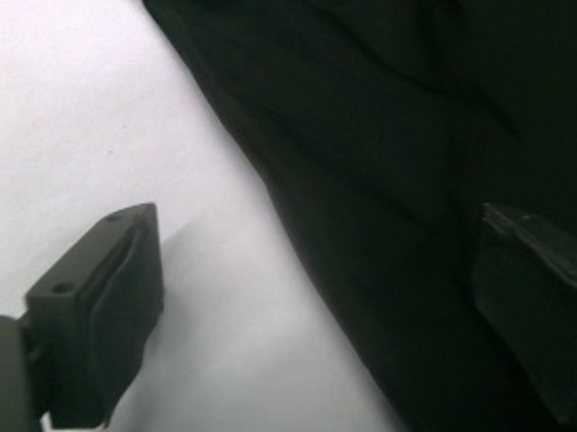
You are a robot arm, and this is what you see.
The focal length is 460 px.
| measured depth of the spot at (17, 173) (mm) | 114 |
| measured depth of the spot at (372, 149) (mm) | 104 |
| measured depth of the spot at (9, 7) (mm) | 135 |
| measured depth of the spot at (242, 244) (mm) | 111 |
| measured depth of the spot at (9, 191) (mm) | 112 |
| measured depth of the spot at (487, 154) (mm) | 108 |
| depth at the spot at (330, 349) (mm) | 103 |
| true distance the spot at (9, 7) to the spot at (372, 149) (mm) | 120 |
